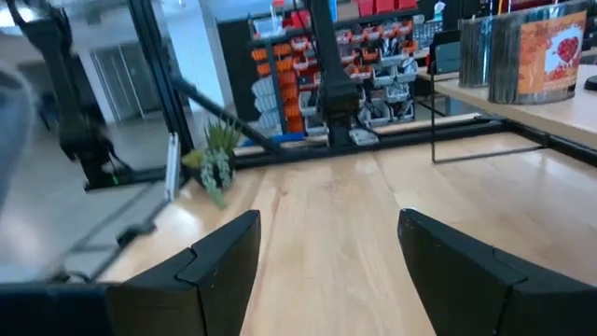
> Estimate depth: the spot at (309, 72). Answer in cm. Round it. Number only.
256
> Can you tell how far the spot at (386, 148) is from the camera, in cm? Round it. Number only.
69
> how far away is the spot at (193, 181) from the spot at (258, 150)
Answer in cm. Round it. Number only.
17
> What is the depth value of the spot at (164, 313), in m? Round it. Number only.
0.05
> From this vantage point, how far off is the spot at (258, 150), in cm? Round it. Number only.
75
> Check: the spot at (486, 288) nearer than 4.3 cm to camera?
No
